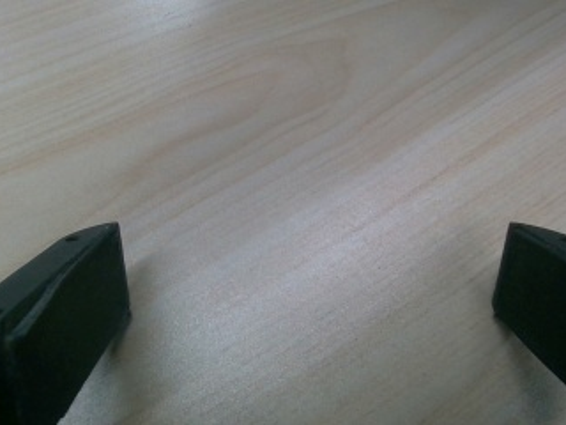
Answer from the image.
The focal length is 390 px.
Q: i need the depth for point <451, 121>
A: Looks like 134 mm.
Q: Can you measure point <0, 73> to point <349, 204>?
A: approx 137 mm
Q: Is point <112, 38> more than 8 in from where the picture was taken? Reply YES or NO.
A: NO.
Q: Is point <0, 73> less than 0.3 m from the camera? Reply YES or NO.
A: YES.
